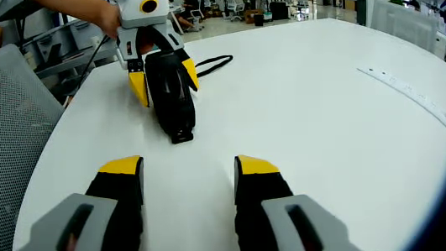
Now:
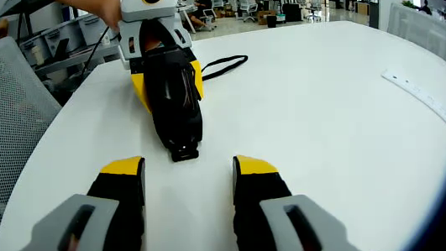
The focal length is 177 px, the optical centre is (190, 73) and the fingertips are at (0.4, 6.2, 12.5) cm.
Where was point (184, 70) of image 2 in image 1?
[178, 70]
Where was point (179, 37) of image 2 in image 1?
[173, 40]
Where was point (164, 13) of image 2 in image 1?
[158, 21]
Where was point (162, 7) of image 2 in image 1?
[157, 16]
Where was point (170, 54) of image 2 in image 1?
[169, 57]
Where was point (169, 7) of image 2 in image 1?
[163, 15]
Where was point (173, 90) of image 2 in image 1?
[171, 85]
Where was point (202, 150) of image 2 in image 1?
[197, 138]
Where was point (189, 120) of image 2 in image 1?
[182, 108]
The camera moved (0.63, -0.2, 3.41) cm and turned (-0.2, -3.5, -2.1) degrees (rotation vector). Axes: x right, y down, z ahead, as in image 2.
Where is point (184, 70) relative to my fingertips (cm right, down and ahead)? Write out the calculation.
Same point in image 1: (178, 70)
Lens distortion: small
Without the rotation = (178, 70) rotated by (0.2, 3.5, 2.1) degrees = (189, 69)
Disparity in x = 189 - 184 = 5 px, too small to triangulate
Depth ≈ 15.5 cm
Right of the camera = (x - centre x) · depth / focal length = (184 - 190) · 15.5 / 177 = -0.5 cm
Down from the camera = (y - centre y) · depth / focal length = (70 - 73) · 15.5 / 177 = -0.3 cm
Offset = (right, down, depth) - fingertips = (-0.5, -0.3, 15.5) - (0.4, 6.2, 12.5) = (-0.9, -6.5, 3.0) cm
If I closed now, would that point be between the fingertips? no
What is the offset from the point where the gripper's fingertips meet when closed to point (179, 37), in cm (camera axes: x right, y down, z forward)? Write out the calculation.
Same point in image 1: (173, 40)
Lens distortion: small
Without the rotation = (173, 40) rotated by (0.2, 3.5, 2.1) degrees = (185, 39)
Disparity in x = 185 - 179 = 6 px, too small to triangulate
Depth ≈ 25.5 cm
Right of the camera = (x - centre x) · depth / focal length = (179 - 190) · 25.5 / 177 = -1.6 cm
Down from the camera = (y - centre y) · depth / focal length = (37 - 73) · 25.5 / 177 = -5.2 cm
Offset = (right, down, depth) - fingertips = (-1.6, -5.2, 25.5) - (0.4, 6.2, 12.5) = (-2.0, -11.4, 13.0) cm
If I closed now, would that point be between the fingertips? no
